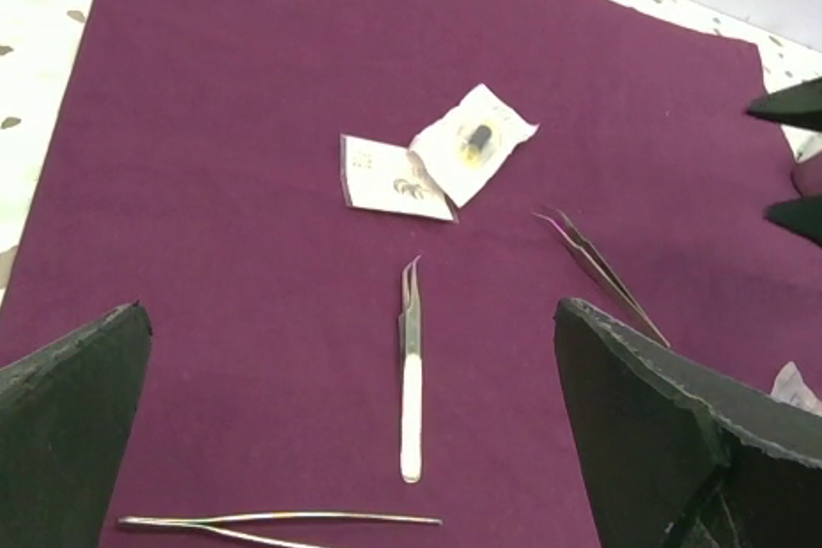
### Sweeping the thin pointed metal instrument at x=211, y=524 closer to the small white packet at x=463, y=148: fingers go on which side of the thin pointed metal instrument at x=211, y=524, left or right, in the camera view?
left

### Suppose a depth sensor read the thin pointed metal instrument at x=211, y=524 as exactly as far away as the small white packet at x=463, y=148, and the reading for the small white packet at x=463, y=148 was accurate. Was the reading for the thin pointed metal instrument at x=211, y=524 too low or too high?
too high

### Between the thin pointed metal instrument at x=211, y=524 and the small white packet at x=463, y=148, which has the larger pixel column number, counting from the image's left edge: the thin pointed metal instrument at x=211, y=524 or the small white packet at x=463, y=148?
the small white packet

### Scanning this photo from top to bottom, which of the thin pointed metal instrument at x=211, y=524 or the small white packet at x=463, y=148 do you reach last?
the thin pointed metal instrument

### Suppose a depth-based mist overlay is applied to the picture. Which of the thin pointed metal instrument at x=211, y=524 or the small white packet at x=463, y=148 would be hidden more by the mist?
the small white packet

